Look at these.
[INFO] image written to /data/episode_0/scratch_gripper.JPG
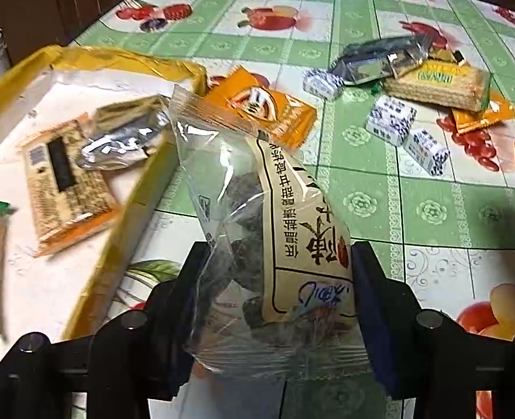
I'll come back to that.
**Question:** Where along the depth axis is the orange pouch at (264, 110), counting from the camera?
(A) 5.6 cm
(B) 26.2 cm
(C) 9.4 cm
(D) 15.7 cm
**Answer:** B

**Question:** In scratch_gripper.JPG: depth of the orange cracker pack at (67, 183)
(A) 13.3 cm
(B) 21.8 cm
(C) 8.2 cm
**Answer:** B

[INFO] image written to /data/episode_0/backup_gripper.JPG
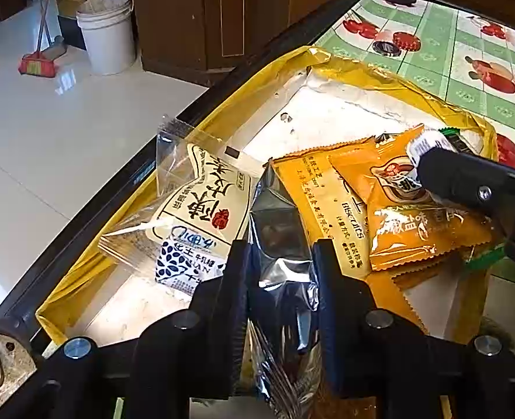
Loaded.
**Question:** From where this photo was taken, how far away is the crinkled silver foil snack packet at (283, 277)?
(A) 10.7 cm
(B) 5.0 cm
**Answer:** A

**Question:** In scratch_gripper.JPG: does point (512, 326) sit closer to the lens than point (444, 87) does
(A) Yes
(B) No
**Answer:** A

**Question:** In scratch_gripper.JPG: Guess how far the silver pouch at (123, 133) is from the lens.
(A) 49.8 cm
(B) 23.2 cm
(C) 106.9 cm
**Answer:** B

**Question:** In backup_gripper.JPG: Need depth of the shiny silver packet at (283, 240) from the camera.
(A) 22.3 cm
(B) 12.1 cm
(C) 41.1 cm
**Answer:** B

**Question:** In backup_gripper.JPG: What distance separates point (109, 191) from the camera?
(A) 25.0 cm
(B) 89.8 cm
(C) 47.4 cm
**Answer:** A

